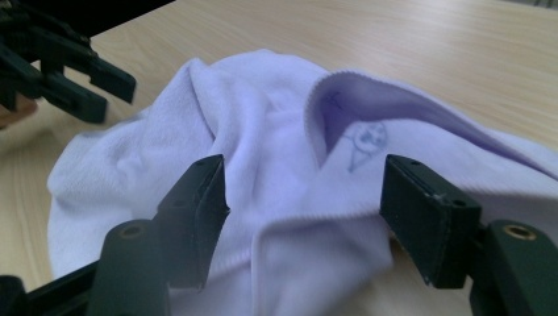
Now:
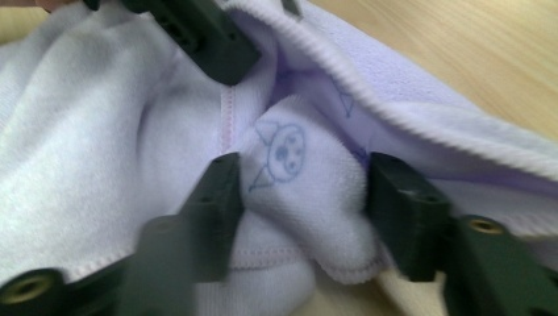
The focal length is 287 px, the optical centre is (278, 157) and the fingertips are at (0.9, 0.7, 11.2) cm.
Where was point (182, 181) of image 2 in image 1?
[59, 271]
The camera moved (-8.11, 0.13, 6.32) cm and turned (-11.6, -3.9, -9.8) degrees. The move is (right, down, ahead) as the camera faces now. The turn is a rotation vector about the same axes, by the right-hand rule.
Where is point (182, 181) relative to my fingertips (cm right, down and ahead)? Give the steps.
In image 1: (59, 271)
Lens distortion: small
Corrected for the turn = (59, 271) rotated by (11.6, 3.9, 9.8) degrees = (87, 171)
Shift in x = 87 − 182 = -95 px
Pixels from centre = 87 − 278 = -191 px
Depth = (focal length × move right − pixels from centre × move ahead) ÷ shift = (287 × (-8.11) − (-191) × 6.32) ÷ (-95) = (-2327.57 − (-1207.12)) ÷ (-95) = -1120.45 ÷ (-95) = 11.8 cm
Right of the camera = (x − centre x) × depth ÷ focal length = (182 − 278) × 11.8 ÷ 287 = -3.9 cm
Down from the camera = (y − centre y) × depth ÷ focal length = (181 − 157) × 11.8 ÷ 287 = 1.0 cm
Offset = (right, down, depth) − fingertips = (-3.9, 1.0, 11.8) − (0.9, 0.7, 11.2) = (-4.8, 0.3, 0.6) cm
Between the fingers? maybe
